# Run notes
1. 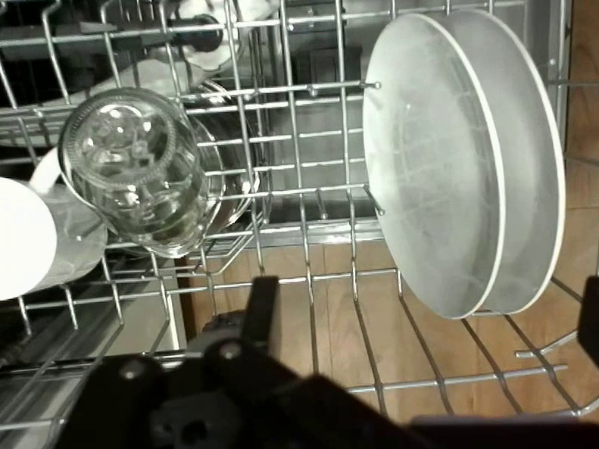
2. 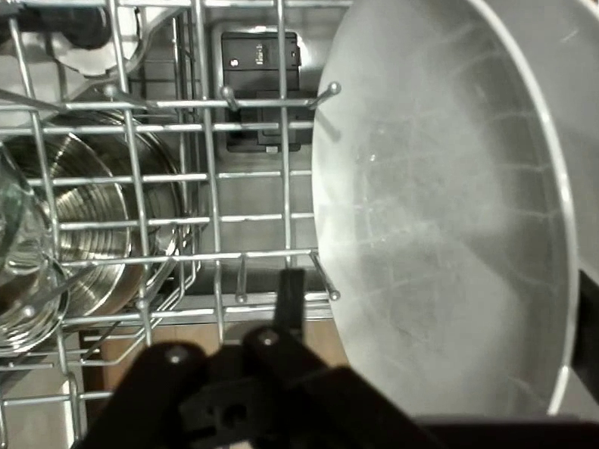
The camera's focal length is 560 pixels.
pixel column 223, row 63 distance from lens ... 70.0 cm.
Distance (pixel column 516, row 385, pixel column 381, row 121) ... 12.7 cm.
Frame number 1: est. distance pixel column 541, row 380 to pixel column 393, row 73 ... 104.4 cm.
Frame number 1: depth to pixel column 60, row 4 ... 43.9 cm.
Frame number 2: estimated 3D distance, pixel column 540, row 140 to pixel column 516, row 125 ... 1.3 cm.
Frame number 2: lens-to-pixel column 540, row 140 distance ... 14.5 cm.
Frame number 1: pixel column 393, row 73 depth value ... 38.7 cm.
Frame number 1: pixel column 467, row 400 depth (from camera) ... 121.7 cm.
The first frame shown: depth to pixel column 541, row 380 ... 119.9 cm.
